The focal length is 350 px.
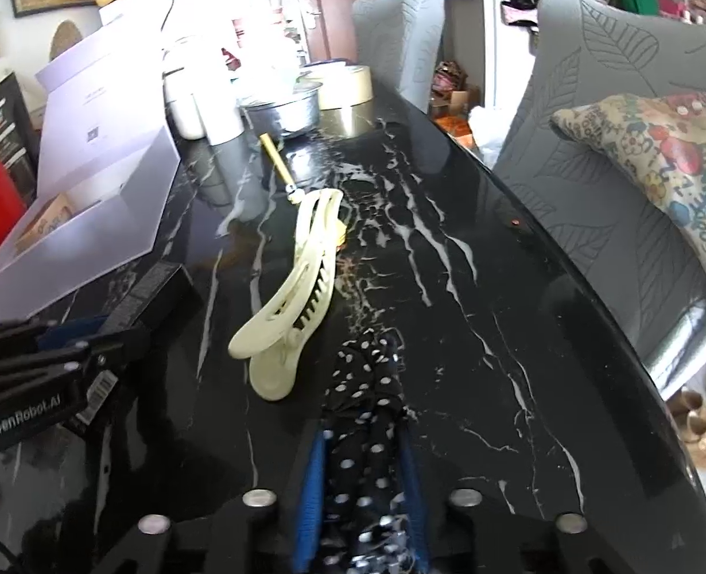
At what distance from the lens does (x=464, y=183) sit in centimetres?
25.4

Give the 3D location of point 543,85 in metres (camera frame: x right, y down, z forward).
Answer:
(0.249, -0.282, 0.370)

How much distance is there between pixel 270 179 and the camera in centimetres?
30.3

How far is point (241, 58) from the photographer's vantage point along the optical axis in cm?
47.1

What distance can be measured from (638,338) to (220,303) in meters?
0.338

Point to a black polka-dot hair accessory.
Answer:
(364, 404)

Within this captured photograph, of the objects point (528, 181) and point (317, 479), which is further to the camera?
point (528, 181)

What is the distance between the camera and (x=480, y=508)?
0.065 metres

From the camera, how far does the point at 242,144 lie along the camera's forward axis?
397 millimetres

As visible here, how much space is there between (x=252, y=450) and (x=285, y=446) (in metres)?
0.014

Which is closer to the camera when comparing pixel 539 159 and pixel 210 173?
pixel 210 173

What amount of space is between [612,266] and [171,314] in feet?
1.229

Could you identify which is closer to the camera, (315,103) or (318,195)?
(318,195)

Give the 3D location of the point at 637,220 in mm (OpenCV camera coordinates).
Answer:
(268, -75, 253)

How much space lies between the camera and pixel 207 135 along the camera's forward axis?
0.421m

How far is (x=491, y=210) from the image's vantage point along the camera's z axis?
8.83 inches

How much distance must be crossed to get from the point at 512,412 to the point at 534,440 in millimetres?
15

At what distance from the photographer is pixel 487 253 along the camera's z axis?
193mm
